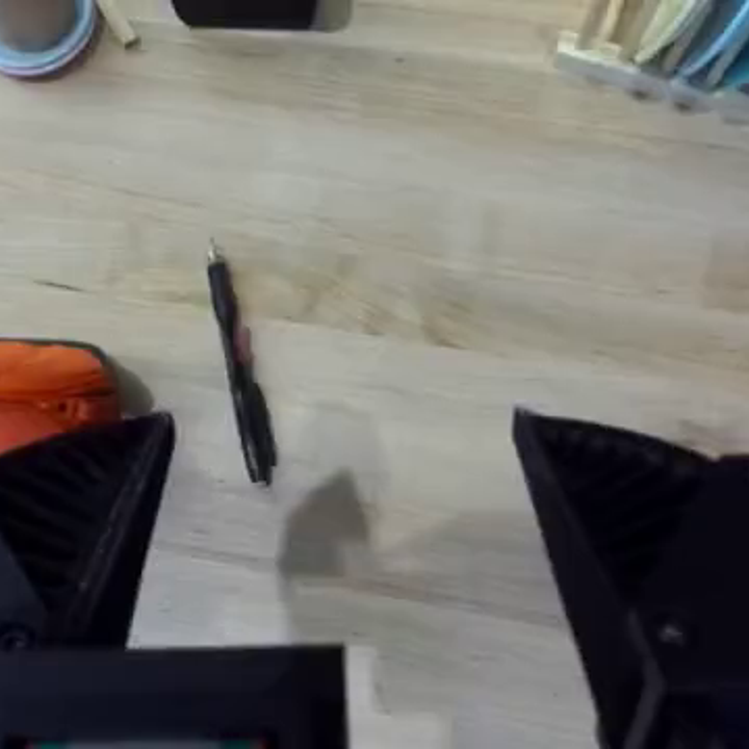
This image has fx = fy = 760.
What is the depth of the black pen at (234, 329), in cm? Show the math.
Real size: about 14.3 cm
Edge pixels: (217, 245), (266, 484)
Size in the image = sqrt((266 - 217)^2 + (484 - 245)^2) = 244 px
Depth = focal length * real size / size in the image = 760 * 14.3 / 244 = 44.5 cm
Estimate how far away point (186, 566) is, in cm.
40.3
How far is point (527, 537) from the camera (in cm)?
39.5
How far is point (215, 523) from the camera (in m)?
0.41
